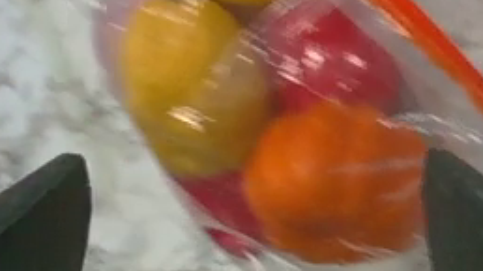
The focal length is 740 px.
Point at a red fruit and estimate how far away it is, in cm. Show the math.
Position in the image: (322, 58)
Edges: (266, 52), (386, 52)
Span in the image = 386 - 266 = 120 px
Physical span: about 5.0 cm
Distance = focal length * physical span / span in the image = 740 * 5.0 / 120 = 30.8 cm
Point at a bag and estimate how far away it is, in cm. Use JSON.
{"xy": [285, 83], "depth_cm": 31.4}
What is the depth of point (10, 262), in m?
0.106
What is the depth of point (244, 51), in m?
0.308
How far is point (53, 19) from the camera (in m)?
0.634
